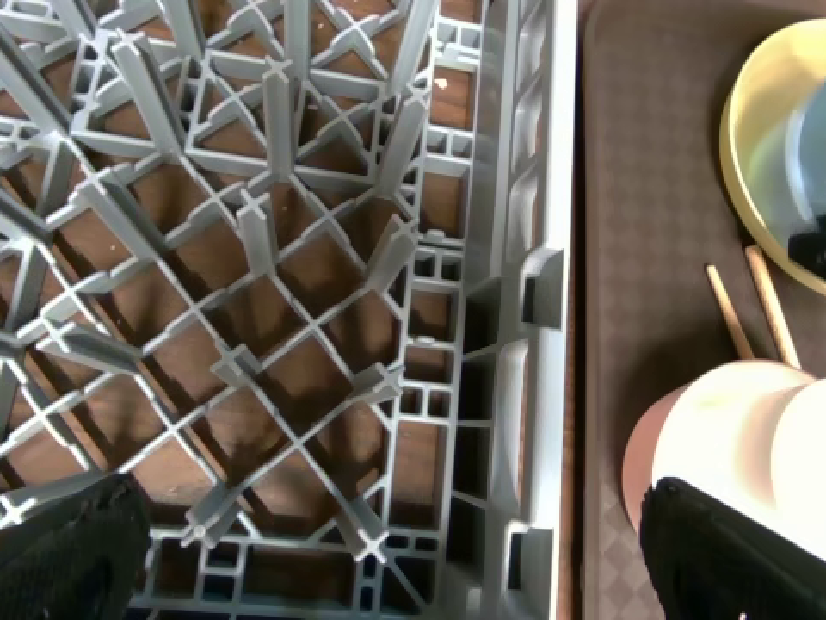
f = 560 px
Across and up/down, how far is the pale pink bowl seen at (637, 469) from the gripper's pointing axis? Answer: 0.120 m right, 0.113 m down
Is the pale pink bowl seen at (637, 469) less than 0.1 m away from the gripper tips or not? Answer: Nope
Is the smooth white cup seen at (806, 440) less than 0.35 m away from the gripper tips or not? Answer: Yep
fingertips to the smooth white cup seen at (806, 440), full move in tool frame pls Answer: 0.158 m right, 0.064 m down, 0.096 m forward
